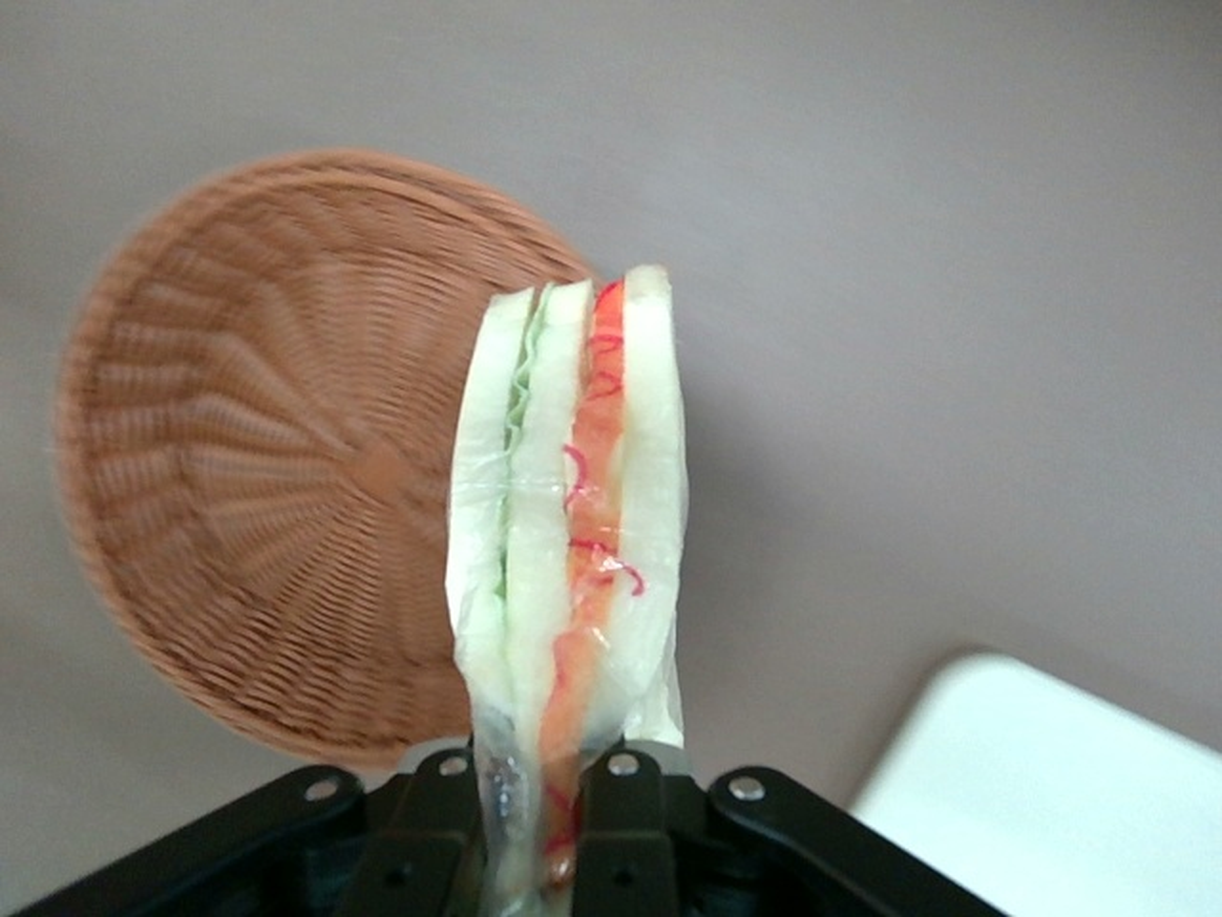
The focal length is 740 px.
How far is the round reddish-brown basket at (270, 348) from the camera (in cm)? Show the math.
Actual size ≈ 28.3 cm
Opposite edges: (218, 719), (371, 153)
Size in pixels = √((371 - 218)² + (719 - 153)²) = 586 px
Depth = focal length · actual size / size in pixels = 740 · 28.3 / 586 = 35.7 cm
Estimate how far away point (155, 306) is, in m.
0.343
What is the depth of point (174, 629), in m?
0.373
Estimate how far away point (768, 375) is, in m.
0.372
